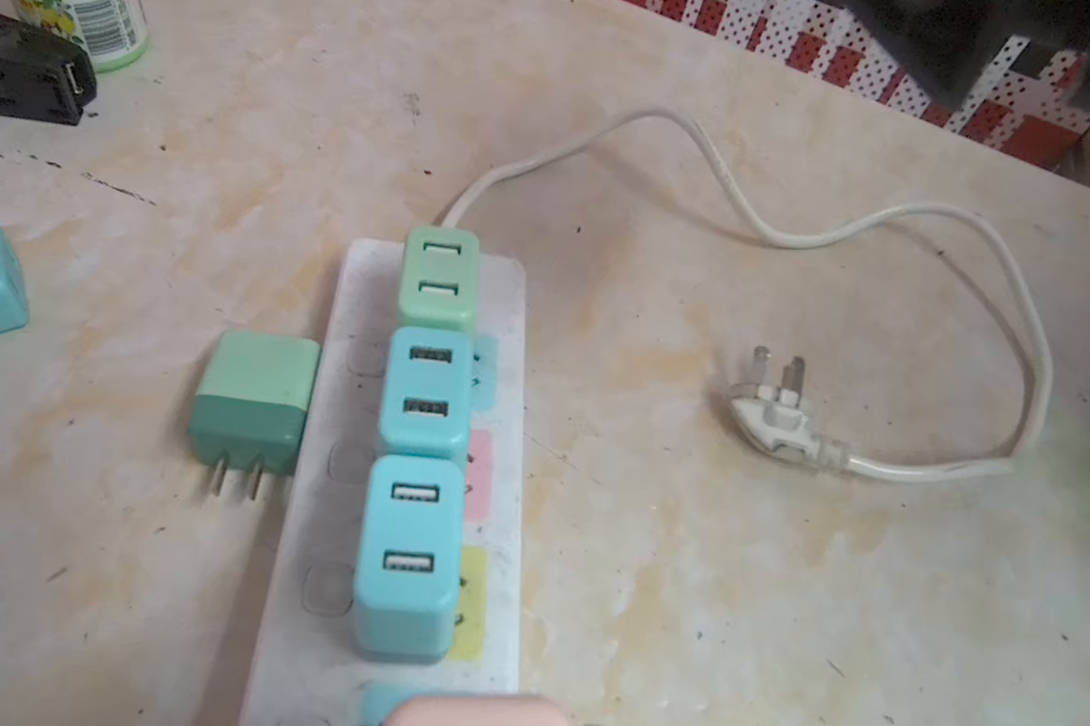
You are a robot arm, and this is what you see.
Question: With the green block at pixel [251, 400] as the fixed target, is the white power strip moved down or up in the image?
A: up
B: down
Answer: A

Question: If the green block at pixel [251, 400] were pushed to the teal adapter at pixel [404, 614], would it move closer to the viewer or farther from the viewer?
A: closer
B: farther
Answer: A

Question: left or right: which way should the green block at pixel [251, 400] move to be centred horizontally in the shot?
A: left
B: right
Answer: B

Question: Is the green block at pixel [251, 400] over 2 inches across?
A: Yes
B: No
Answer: B

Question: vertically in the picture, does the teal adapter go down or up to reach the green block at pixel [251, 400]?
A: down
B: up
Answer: B

